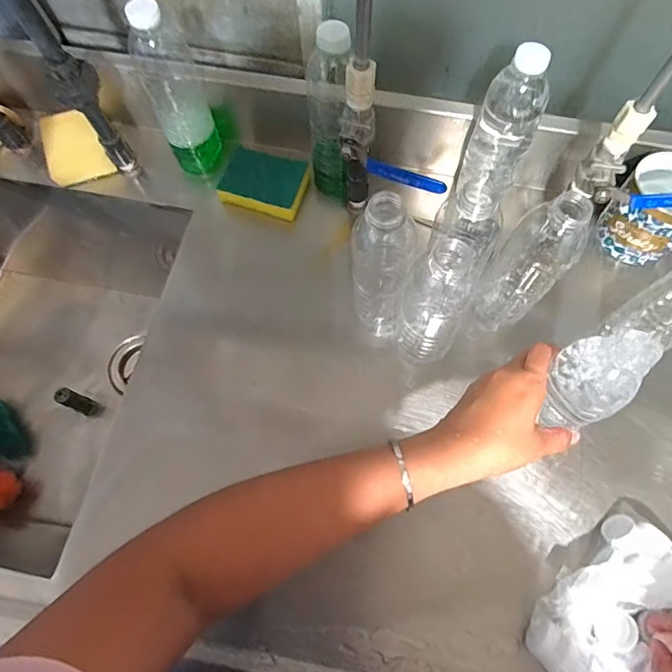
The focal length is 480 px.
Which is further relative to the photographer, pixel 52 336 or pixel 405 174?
pixel 52 336

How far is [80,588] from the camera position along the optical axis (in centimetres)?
30.1

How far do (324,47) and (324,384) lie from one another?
0.342 m

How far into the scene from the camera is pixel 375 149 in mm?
626

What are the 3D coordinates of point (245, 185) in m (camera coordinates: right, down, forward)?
(-0.115, -0.193, 0.611)

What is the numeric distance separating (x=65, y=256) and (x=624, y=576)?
3.673 ft

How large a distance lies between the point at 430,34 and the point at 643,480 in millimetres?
553

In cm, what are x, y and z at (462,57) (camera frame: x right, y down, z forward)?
(15.6, -34.4, 57.0)

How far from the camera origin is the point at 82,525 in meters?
0.501

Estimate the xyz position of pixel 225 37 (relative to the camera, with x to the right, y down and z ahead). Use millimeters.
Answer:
(-154, -417, 657)

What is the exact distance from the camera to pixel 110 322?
1.024 m

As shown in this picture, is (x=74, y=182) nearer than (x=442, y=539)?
No

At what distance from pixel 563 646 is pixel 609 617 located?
5.1 centimetres

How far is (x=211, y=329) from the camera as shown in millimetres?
551

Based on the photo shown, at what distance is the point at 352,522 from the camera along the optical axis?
1.115ft

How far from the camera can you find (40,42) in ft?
1.494

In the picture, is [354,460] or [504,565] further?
[504,565]

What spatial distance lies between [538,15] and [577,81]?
94 millimetres

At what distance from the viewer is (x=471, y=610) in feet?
1.526

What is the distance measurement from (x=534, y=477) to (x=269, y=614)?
0.965 feet

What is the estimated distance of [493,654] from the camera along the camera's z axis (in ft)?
1.478

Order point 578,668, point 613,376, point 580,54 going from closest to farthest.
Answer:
point 613,376
point 578,668
point 580,54

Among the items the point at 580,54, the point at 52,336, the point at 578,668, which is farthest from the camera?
the point at 52,336
